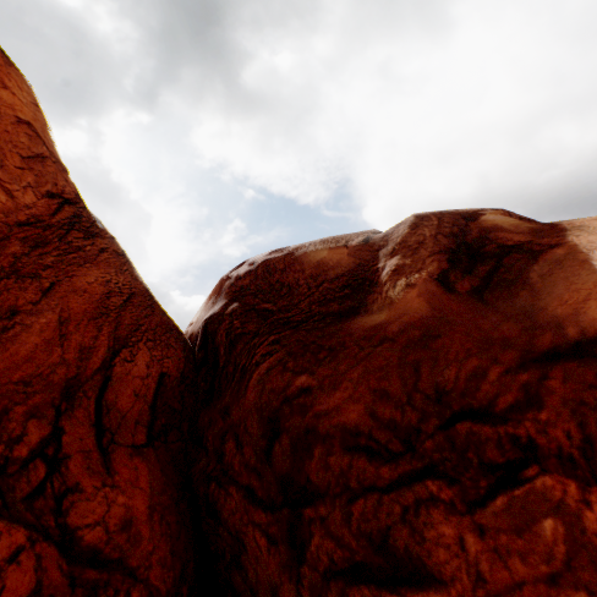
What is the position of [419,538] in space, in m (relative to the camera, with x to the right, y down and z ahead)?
(1.87, 3.76, 6.54)

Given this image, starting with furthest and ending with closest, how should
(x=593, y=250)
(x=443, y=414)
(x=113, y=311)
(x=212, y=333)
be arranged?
(x=212, y=333), (x=113, y=311), (x=593, y=250), (x=443, y=414)

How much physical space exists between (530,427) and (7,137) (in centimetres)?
1214

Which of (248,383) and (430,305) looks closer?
(430,305)

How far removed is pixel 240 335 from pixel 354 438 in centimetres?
504

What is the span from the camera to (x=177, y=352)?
11.5m

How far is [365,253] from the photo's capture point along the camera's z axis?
11581 mm

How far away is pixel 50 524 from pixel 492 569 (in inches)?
267

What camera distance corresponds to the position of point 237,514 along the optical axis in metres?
9.17

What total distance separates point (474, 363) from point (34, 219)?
987 centimetres

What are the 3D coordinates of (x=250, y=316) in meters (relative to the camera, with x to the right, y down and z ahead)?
(-1.54, 0.53, 12.23)

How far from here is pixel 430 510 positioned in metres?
6.55

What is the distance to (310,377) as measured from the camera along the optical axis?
9.27m

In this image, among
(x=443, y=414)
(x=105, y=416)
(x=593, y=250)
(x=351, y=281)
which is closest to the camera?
(x=443, y=414)

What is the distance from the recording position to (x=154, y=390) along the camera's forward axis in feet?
34.3

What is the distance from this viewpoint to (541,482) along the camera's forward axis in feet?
19.4

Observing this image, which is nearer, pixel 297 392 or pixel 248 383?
pixel 297 392

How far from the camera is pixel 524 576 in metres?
5.66

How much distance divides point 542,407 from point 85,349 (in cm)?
885

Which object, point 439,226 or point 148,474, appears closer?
point 148,474

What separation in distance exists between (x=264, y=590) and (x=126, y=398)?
5176 millimetres

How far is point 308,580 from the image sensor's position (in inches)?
300

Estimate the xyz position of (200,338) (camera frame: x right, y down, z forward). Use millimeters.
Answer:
(-3244, 1269, 12691)
